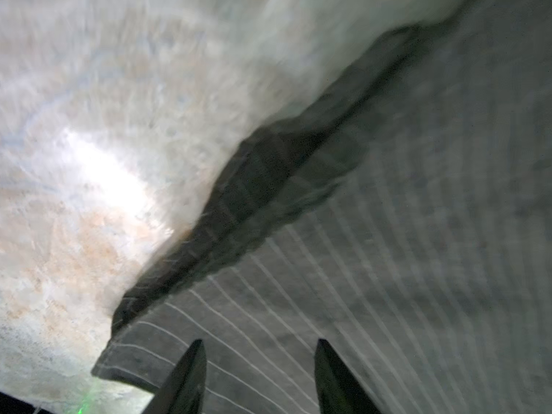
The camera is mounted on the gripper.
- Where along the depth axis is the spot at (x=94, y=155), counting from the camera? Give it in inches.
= 3.7
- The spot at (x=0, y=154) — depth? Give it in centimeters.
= 8.7
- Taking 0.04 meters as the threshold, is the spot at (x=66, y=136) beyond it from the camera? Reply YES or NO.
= YES
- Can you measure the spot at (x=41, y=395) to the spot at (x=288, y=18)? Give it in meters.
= 0.222
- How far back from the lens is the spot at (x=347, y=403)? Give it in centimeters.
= 6.4
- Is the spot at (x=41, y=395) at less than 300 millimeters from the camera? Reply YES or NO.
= YES
